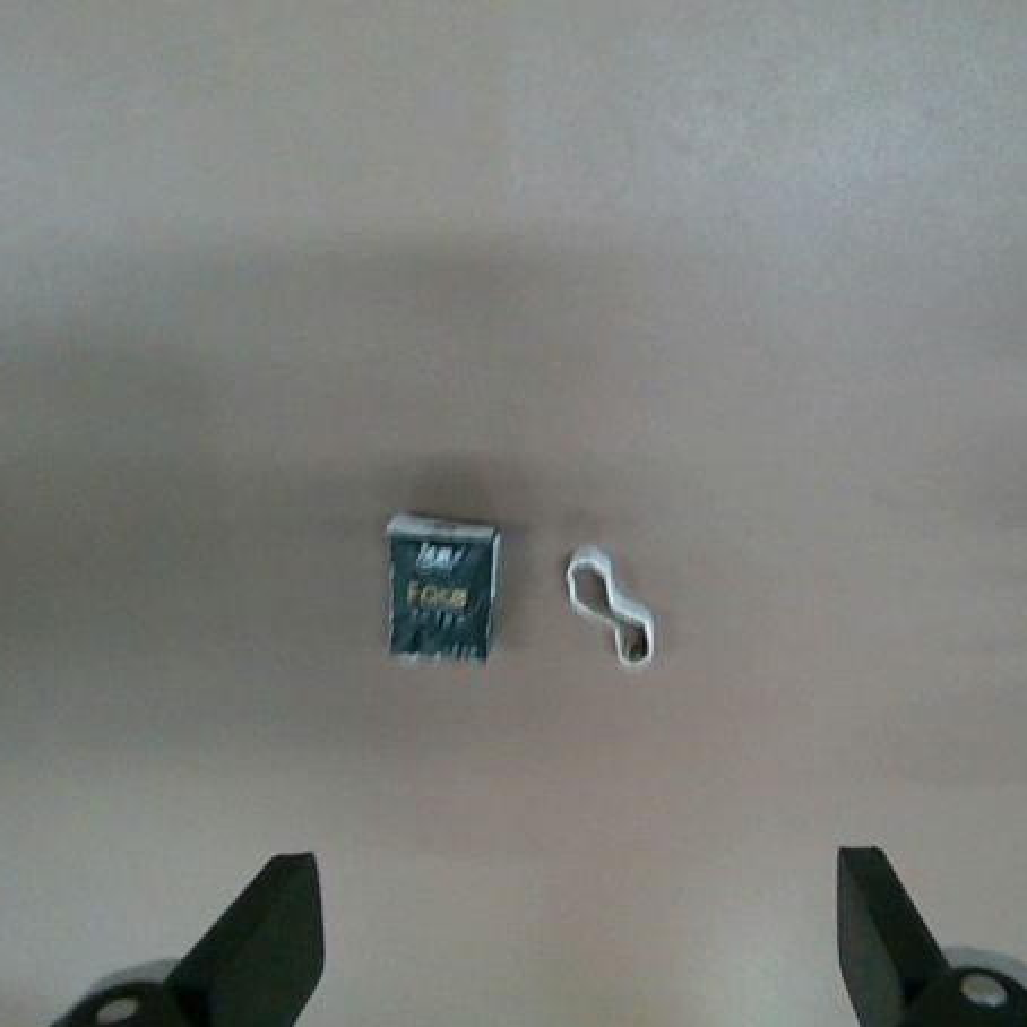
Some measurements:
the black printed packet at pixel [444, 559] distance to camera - 0.434 m.
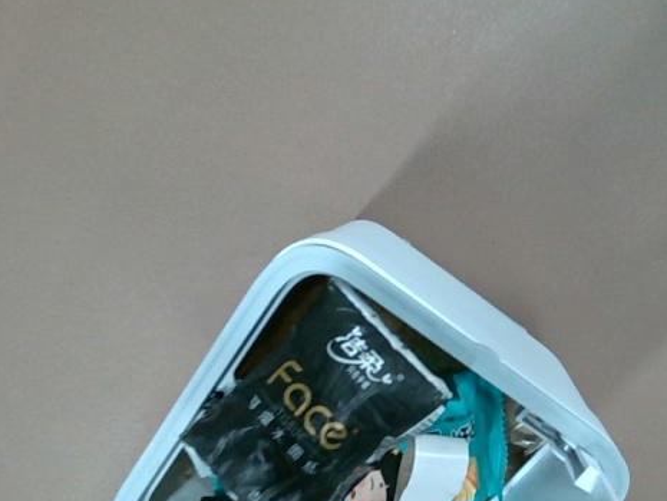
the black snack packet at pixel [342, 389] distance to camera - 0.188 m.
